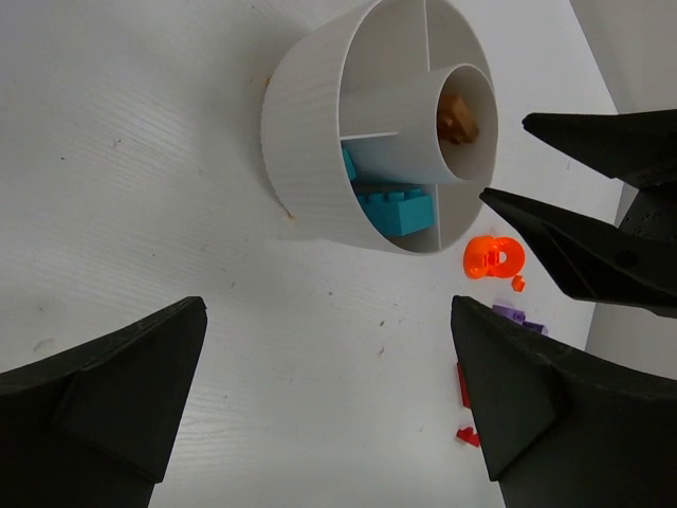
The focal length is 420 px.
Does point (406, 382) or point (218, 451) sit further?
point (406, 382)

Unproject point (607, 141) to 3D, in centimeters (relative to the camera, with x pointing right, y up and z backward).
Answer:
(13.2, 5.9, -20.2)

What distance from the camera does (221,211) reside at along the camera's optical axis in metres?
0.258

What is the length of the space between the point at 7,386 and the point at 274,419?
252mm

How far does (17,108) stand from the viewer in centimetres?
18.7

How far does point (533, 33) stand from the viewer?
1.618 feet

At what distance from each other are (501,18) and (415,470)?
49.3cm

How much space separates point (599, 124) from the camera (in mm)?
199

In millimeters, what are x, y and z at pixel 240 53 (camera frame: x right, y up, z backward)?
(-62, 127, -254)

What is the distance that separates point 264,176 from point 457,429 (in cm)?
37.6

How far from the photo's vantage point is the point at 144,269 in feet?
0.760

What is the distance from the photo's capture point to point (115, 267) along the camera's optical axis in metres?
0.221

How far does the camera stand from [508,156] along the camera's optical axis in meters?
0.486

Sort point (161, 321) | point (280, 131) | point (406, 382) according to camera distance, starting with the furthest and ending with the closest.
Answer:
1. point (406, 382)
2. point (280, 131)
3. point (161, 321)

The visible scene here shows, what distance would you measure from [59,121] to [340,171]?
13.7cm

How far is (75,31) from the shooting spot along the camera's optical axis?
0.648ft

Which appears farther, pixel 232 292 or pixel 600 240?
pixel 232 292
